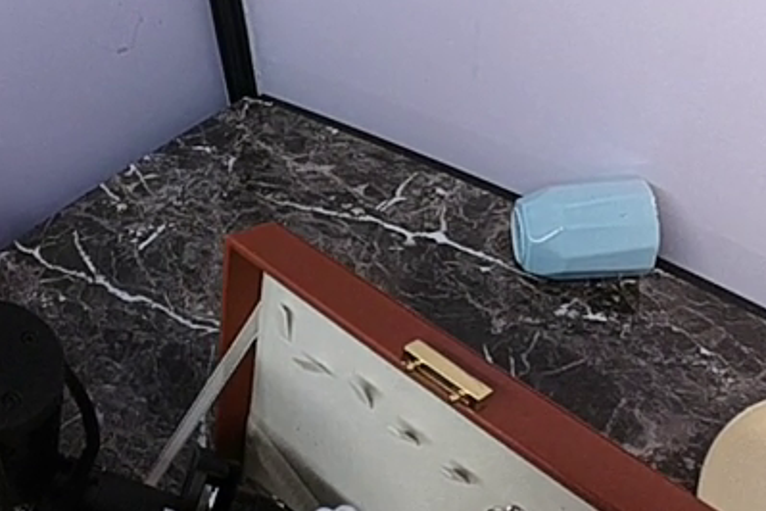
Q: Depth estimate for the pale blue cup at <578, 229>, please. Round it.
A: 49 centimeters
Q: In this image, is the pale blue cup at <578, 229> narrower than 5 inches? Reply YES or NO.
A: YES
